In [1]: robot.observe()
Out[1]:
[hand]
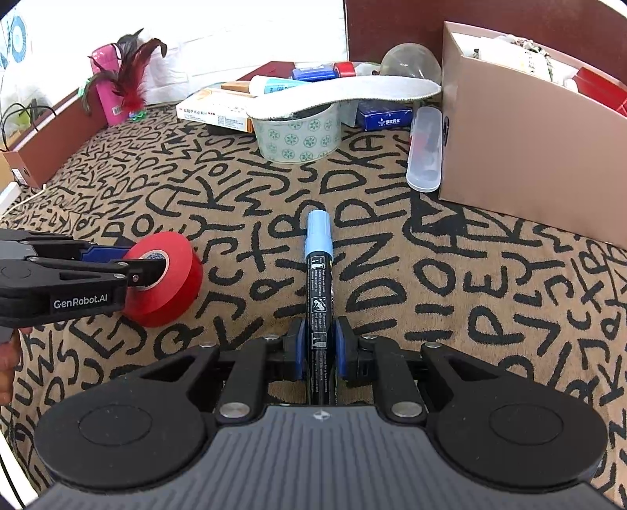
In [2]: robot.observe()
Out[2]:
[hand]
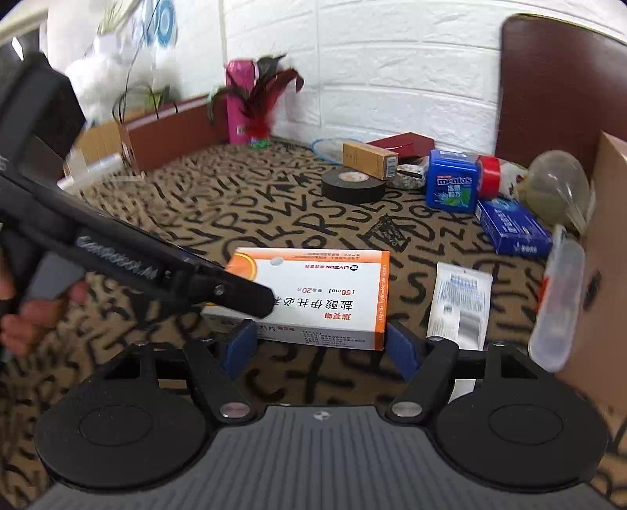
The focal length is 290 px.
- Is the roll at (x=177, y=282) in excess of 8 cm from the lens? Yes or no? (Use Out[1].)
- yes
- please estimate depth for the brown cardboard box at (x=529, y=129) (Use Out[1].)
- About 14.4 cm from the camera.
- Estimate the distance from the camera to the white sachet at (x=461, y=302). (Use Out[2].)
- About 17.1 cm from the camera.
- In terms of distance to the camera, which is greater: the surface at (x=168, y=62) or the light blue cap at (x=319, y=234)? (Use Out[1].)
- The surface at (x=168, y=62) is further.
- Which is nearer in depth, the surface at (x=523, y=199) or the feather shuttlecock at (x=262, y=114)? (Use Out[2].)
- Going with the surface at (x=523, y=199).
